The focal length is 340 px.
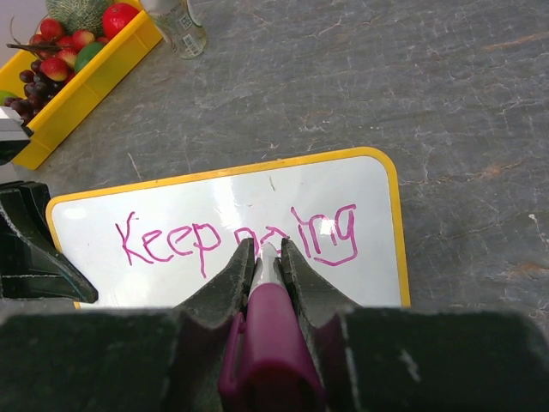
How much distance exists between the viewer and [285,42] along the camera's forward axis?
1.685 feet

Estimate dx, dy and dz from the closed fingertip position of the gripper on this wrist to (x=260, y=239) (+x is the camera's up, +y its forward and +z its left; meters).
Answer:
(-0.007, 0.101, 0.007)

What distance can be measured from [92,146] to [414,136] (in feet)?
1.64

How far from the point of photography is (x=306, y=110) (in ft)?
1.45

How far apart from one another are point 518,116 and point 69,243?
18.21 inches

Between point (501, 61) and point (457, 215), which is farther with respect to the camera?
point (501, 61)

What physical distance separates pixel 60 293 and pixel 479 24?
0.56 m

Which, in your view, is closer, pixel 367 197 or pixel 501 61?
pixel 367 197

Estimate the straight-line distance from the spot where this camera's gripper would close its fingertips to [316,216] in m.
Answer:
0.09

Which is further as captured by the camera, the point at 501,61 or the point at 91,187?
the point at 91,187

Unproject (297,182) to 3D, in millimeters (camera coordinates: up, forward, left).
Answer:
(17, 232, -17)

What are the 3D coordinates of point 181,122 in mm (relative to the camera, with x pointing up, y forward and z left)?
(129, 513, 140)

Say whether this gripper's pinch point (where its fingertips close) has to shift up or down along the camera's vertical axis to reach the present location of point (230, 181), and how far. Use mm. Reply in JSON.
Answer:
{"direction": "up", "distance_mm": 36}

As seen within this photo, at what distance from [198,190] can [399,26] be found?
382 mm

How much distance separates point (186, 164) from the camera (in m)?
0.47

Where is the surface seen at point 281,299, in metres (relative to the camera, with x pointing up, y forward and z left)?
(-0.025, 0.092, -0.002)

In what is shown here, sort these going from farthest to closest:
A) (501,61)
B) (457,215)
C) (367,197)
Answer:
(501,61)
(457,215)
(367,197)

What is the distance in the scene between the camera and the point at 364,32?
1.538ft

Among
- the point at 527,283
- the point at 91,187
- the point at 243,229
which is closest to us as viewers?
the point at 243,229

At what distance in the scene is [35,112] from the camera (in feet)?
1.89

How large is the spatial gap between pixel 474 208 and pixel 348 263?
0.17 m

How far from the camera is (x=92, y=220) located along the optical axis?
0.953 feet

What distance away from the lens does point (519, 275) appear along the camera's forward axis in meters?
0.29

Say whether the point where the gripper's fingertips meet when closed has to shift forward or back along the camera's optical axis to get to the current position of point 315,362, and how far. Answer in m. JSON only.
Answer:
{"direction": "back", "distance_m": 0.096}

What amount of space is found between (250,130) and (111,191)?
0.749 feet

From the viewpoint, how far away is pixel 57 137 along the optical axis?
0.58 metres

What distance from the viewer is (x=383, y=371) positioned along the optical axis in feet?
0.10
